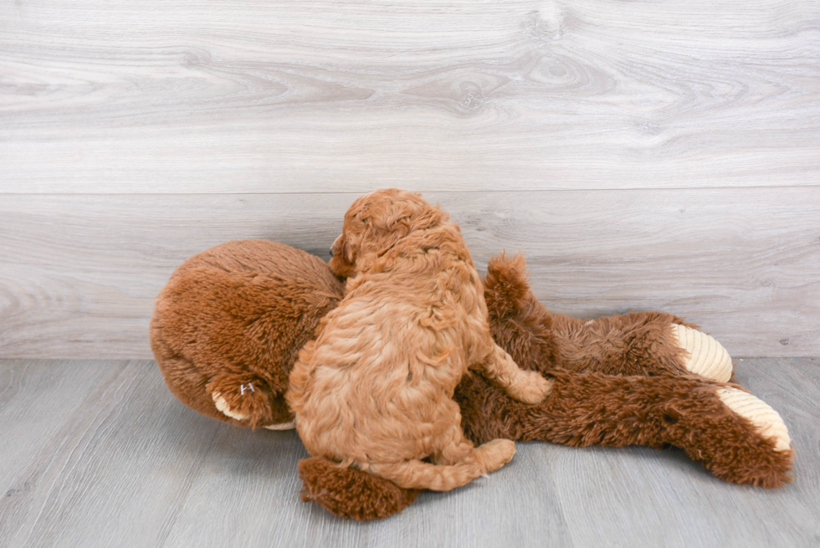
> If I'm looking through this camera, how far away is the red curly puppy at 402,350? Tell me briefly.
About 66.2cm from the camera.
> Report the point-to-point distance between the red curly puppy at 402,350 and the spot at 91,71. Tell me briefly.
Close to 49.5cm.
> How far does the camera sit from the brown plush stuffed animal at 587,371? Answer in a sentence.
The camera is 79.5cm from the brown plush stuffed animal at 587,371.
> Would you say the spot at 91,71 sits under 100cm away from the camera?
Yes.
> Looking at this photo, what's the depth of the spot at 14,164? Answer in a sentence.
That's 87.2cm.
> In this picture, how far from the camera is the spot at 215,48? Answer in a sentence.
Its depth is about 81.5cm.
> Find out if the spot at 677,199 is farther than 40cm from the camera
Yes.
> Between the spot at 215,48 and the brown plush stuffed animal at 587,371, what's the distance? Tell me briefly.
roughly 54.3cm
